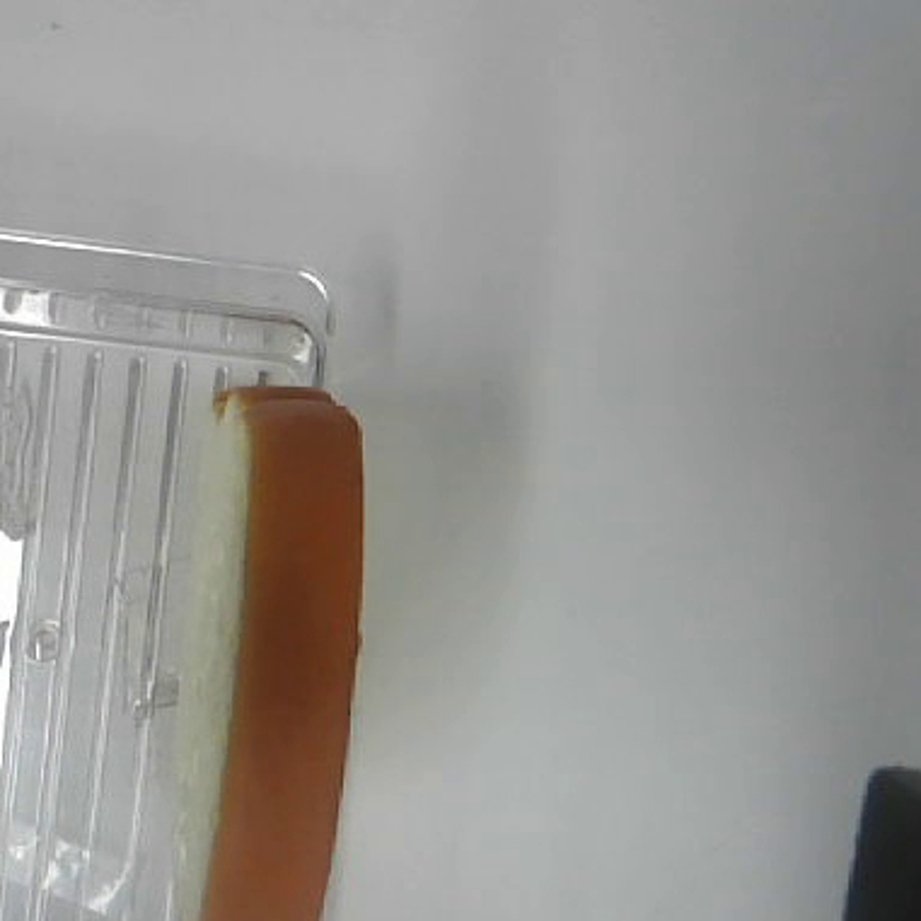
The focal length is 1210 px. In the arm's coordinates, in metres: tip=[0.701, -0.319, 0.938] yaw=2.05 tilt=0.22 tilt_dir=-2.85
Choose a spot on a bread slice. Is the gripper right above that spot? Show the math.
Bread slice: at (276, 508)
Spot straight below the gripper: (378, 676)
Gap right in the image ≈ -0.015 m
Gap up in the image ≈ 0.025 m
Image right, in the arm's axes = (cos(yaw), sin(yaw)) = (cos(2.05), sin(2.05)) = (-0.461, 0.887)
Image up, in the arm's axes = (-sin(yaw), cos(yaw)) = (-0.887, -0.461)
Move = gap right * image right + gap up * image up = -0.015 * (-0.461, 0.887) + 0.025 * (-0.887, -0.461) = (-0.015, -0.025) m
New position = tip + move = (0.701, -0.319) + (-0.015, -0.025) = (0.686, -0.344) m
Length of the move = sqrt((-0.015)^2 + (-0.025)^2) = 0.029 m
Lined up (within 0.02 m)? 0.029 >= 0.02, so no
